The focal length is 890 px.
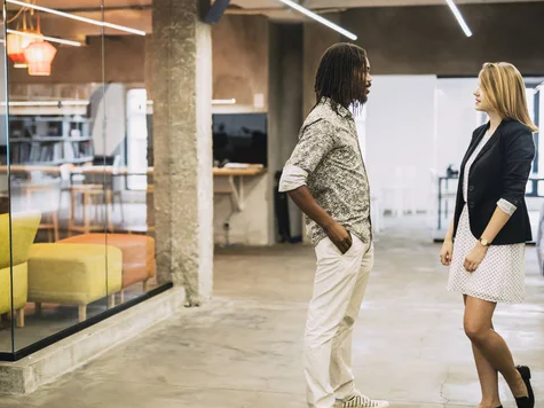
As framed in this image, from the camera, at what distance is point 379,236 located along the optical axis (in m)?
13.6

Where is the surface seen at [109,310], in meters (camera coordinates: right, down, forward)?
(-1.15, 0.75, 6.22)

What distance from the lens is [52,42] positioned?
5707 mm

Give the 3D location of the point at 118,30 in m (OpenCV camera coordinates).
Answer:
(-1.12, -1.27, 6.48)

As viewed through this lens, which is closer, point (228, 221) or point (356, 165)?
point (356, 165)

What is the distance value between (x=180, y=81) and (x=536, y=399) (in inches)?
154

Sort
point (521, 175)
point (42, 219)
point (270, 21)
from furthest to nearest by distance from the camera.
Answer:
point (270, 21)
point (42, 219)
point (521, 175)

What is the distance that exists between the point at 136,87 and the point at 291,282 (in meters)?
2.89

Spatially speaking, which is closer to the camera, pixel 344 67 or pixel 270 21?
pixel 344 67

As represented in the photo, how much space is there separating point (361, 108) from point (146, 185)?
3.28m

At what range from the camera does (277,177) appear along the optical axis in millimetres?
12512

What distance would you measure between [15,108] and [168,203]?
225cm

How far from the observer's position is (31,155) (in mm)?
6549

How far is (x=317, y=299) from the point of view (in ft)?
13.0

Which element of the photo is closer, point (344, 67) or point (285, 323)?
point (344, 67)

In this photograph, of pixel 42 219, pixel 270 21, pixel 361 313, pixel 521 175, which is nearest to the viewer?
pixel 521 175

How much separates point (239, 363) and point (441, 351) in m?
1.33

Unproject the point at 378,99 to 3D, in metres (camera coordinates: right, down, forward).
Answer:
(2.17, -2.13, 18.16)

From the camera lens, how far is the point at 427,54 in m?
12.6

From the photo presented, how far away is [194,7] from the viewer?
722cm

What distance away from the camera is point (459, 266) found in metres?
4.09

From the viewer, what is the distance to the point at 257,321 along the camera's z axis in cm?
674

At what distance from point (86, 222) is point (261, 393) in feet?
7.08
